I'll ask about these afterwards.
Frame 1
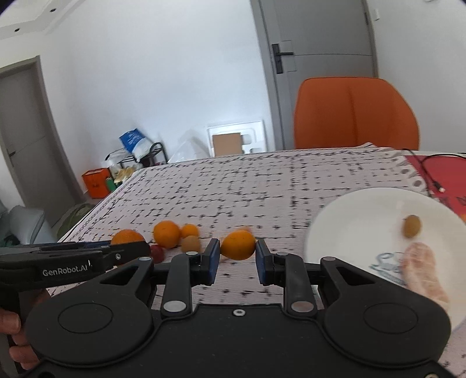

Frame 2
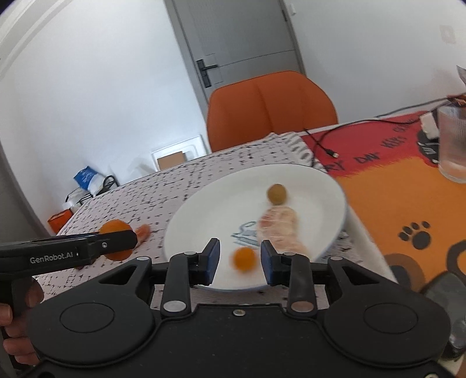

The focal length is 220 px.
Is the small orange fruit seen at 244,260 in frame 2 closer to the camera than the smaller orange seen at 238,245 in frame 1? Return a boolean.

False

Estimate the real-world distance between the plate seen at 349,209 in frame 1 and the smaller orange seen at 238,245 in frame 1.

0.17 m

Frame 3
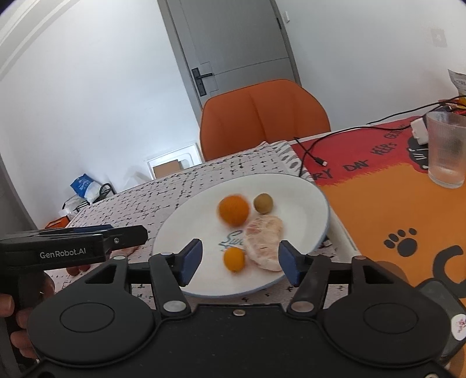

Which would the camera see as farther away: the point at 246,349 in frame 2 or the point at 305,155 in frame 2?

The point at 305,155 in frame 2

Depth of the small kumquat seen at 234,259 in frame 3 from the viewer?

0.21 m

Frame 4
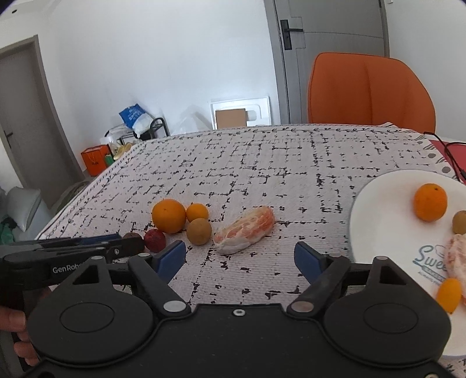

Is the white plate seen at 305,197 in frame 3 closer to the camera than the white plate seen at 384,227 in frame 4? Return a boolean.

False

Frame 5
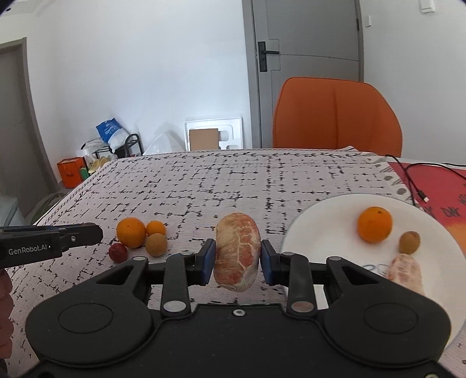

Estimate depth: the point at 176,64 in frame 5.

1.43 m

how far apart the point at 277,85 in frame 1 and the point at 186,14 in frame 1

0.96 m

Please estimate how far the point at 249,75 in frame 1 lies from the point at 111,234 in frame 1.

1.52 m

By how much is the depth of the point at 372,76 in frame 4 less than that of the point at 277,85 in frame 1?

0.91 m

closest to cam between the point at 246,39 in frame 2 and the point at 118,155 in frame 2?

The point at 246,39 in frame 2

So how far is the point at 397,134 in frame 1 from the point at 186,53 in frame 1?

1.59 m

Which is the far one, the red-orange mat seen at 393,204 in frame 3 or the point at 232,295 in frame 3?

The red-orange mat seen at 393,204 in frame 3

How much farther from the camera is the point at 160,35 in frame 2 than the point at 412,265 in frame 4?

1.15 m

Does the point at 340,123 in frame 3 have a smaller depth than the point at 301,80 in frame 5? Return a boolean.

False

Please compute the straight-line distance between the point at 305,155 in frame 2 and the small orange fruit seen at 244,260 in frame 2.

0.25 m

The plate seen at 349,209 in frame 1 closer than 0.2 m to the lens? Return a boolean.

False

